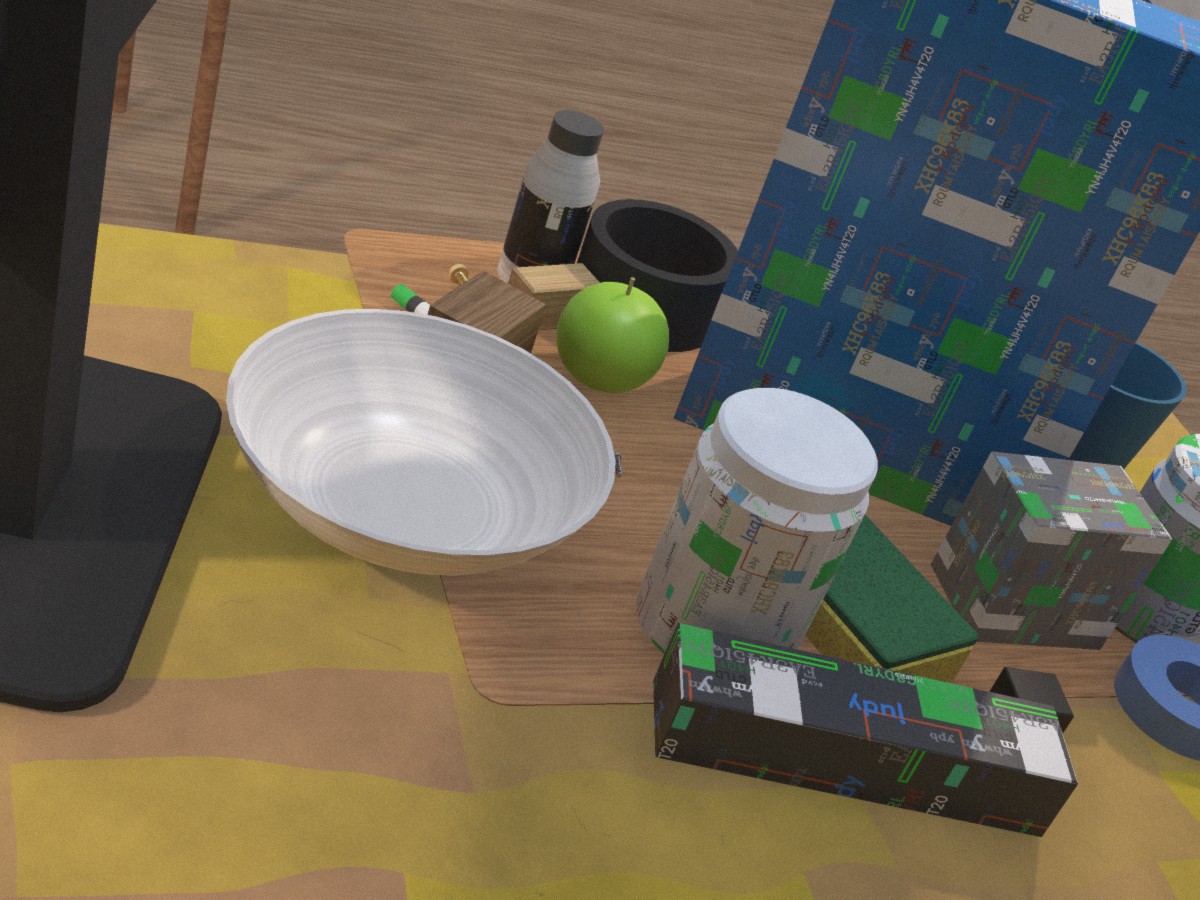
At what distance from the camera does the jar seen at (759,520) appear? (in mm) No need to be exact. 667 mm.
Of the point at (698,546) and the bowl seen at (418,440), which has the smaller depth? The point at (698,546).
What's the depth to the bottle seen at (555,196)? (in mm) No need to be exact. 914 mm.
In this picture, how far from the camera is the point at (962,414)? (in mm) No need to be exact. 845 mm.
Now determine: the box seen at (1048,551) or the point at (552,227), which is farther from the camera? The point at (552,227).
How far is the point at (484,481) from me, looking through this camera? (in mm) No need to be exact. 789 mm.
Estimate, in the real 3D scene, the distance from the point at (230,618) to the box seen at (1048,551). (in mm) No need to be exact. 388 mm.
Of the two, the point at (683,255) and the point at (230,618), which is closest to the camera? The point at (230,618).
